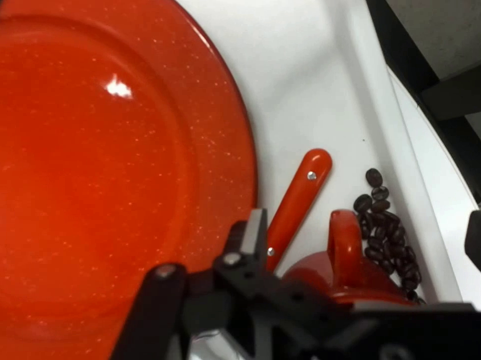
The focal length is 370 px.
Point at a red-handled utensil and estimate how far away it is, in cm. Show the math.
Location: (298, 207)
Edge pixels: (281, 202), (306, 215)
Apparent span = √((306 - 281)² + (215 - 202)²) = 28 px
Real span ≈ 1.7 cm
Depth = focal length · real span / apparent span = 370 · 1.7 / 28 = 22.5 cm
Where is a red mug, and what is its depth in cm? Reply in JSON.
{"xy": [345, 270], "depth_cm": 15.1}
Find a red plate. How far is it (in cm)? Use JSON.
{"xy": [100, 150], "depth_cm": 21.8}
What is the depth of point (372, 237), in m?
0.218
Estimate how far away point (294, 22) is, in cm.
21.8
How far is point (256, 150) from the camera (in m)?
0.223
